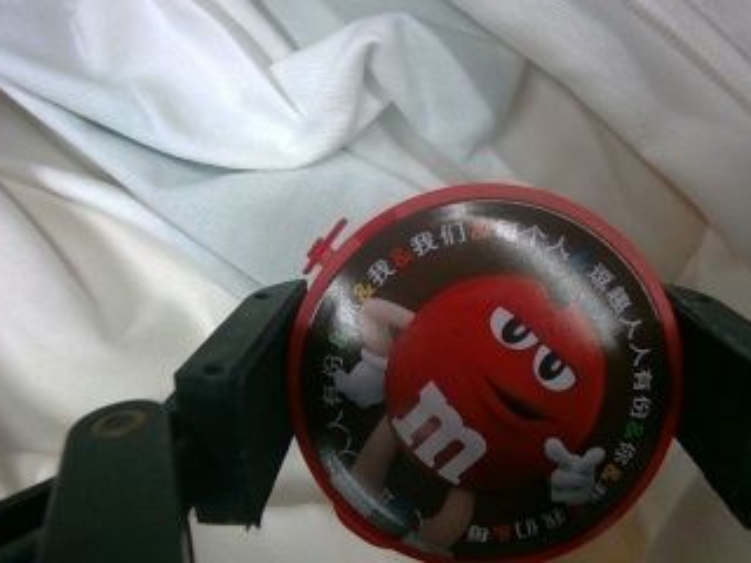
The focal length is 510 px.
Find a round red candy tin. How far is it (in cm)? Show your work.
Pixel: (486, 374)
Endpoints: (289, 371), (679, 371)
Span in pixels = 679 − 289 = 390 px
Real span ≈ 5.4 cm
Distance from the camera = focal length × real span ÷ span in pixels = 510 × 5.4 ÷ 390 = 7.1 cm
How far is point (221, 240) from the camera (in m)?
0.139
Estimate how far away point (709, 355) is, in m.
0.072
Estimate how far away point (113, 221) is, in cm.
15.0
